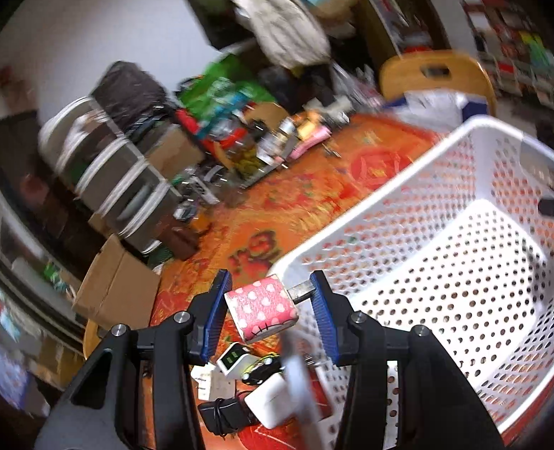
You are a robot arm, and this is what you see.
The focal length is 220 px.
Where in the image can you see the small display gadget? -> <233, 361>
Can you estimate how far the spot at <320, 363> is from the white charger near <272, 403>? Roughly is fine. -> 10 centimeters
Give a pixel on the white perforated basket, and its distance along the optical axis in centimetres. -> <347, 240>, 20 centimeters
